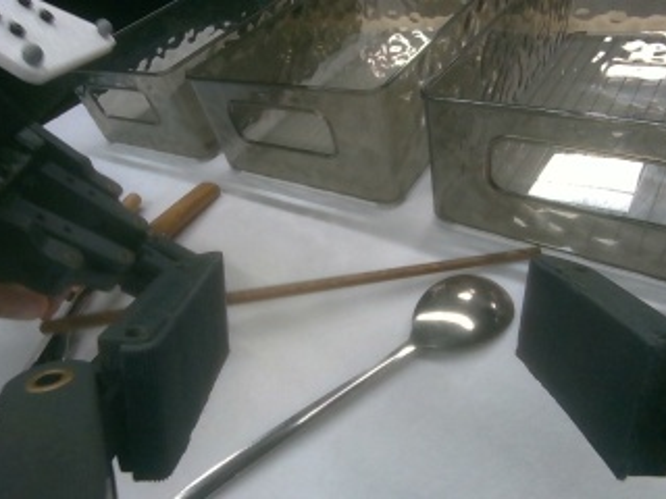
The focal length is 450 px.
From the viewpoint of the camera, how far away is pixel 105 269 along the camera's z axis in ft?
0.615

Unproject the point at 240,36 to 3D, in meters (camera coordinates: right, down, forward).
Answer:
(-0.073, -0.169, 0.357)

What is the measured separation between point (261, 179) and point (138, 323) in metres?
0.272

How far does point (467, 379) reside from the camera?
0.189m

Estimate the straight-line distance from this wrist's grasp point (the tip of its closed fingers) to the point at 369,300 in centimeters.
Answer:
12.0

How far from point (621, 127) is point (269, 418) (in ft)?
0.595

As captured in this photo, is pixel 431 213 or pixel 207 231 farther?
pixel 207 231

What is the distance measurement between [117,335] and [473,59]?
0.233 metres

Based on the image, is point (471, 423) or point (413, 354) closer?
point (471, 423)

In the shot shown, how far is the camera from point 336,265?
25.4 cm

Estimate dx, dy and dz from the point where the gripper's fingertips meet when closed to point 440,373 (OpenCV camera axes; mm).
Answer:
(37, 46, 81)

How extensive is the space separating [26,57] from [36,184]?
74mm

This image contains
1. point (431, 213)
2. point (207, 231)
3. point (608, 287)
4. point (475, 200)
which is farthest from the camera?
point (207, 231)

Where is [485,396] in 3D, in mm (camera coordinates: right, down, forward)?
(62, 59, 183)

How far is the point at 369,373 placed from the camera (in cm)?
19.9

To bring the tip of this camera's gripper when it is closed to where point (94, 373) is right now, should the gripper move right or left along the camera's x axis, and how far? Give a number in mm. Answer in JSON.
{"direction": "left", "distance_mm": 43}

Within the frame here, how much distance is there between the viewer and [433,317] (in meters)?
0.209

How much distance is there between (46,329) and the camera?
0.235 metres

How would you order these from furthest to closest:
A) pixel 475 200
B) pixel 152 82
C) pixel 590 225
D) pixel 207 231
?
1. pixel 152 82
2. pixel 207 231
3. pixel 475 200
4. pixel 590 225

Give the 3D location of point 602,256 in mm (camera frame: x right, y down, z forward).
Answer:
(125, 3, 208)

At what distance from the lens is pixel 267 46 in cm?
35.1

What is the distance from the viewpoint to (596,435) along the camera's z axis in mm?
77

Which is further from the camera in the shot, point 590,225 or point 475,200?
point 475,200

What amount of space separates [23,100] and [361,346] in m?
0.164

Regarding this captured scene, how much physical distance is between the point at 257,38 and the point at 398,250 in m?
0.206

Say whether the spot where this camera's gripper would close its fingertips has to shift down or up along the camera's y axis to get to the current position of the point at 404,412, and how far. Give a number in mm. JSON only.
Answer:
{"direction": "down", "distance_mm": 60}

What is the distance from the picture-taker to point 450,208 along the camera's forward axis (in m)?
0.247
